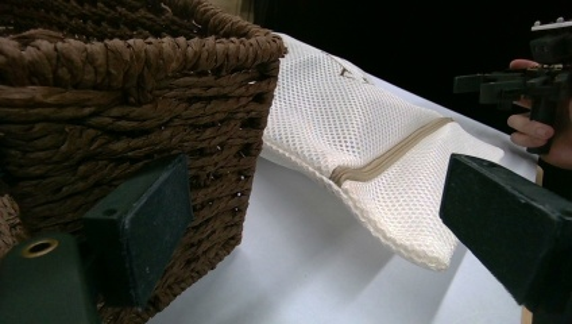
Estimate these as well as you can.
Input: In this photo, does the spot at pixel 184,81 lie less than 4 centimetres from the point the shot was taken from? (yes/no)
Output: No.
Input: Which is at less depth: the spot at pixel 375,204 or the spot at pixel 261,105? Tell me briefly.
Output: It's the spot at pixel 261,105.
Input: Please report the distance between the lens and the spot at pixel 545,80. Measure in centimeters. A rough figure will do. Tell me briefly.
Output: 33 centimetres, roughly.
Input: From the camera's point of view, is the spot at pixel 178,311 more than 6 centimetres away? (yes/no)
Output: Yes.
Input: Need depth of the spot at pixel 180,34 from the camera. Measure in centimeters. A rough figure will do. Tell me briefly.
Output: Close to 15 centimetres.
